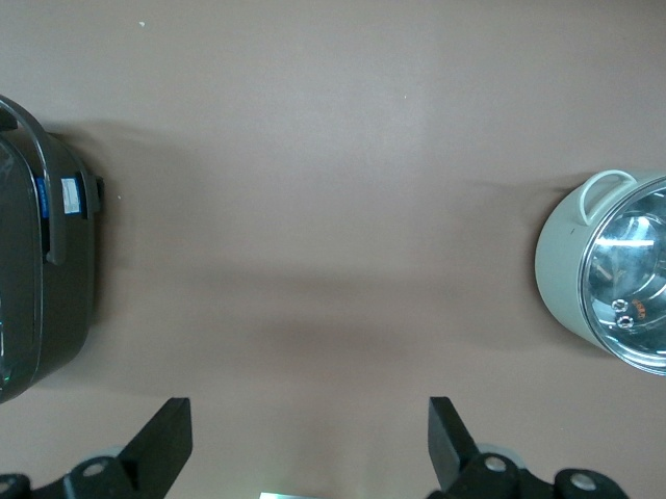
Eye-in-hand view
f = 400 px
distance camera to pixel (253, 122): 57.2 centimetres
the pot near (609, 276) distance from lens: 54.0 centimetres
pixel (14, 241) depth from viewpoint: 43.9 centimetres
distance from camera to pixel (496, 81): 55.6 centimetres
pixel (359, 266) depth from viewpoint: 60.3 centimetres
